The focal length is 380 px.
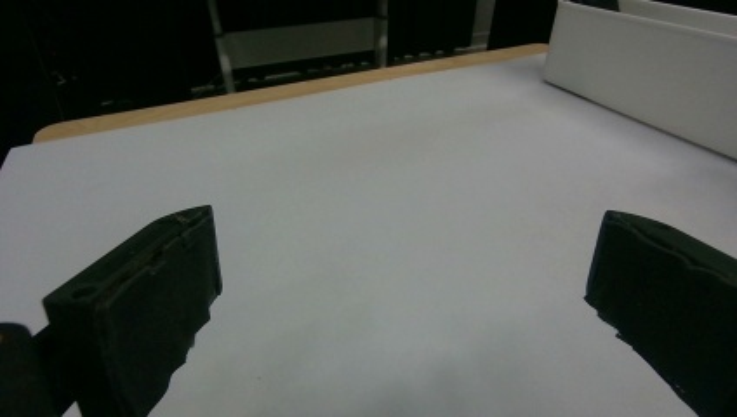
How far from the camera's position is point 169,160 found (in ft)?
1.07

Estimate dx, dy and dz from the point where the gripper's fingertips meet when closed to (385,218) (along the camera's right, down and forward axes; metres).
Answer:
(0.002, -0.001, 0.155)

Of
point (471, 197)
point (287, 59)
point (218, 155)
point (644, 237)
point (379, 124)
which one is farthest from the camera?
point (287, 59)

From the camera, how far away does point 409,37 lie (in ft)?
7.76

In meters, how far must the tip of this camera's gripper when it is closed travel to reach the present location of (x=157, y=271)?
0.07

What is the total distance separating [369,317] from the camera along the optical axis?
0.20 meters

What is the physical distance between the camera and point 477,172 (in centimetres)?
31.7

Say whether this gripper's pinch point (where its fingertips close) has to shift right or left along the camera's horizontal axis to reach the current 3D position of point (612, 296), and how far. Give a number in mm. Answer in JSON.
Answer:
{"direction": "right", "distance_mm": 43}

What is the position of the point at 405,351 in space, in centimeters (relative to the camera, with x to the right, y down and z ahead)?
(1.9, 7.1, 18.8)

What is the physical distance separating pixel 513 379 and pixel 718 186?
0.27m

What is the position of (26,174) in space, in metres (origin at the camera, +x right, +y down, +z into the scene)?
(-0.279, -0.028, 0.306)

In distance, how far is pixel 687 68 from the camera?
1.131 ft

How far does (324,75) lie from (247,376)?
2160mm

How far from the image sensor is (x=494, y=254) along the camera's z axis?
0.24m

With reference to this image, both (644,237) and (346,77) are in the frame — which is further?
(346,77)

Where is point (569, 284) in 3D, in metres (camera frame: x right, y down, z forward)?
(0.119, 0.045, 0.223)

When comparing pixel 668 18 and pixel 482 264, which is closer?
pixel 482 264

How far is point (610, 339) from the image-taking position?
19.4 centimetres

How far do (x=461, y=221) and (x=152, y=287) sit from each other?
0.23m

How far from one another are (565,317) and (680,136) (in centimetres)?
28.9

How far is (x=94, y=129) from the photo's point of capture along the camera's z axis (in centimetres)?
40.6

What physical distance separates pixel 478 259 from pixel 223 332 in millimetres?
154

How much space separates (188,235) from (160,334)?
1.9 centimetres

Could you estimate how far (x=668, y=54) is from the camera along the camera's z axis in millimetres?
354

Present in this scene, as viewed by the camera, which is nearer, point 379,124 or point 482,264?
point 482,264

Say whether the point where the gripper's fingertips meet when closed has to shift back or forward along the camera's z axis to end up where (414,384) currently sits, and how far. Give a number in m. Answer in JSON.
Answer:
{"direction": "forward", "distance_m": 0.061}

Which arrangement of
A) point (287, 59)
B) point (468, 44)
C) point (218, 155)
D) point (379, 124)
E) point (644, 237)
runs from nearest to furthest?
point (644, 237) < point (218, 155) < point (379, 124) < point (287, 59) < point (468, 44)
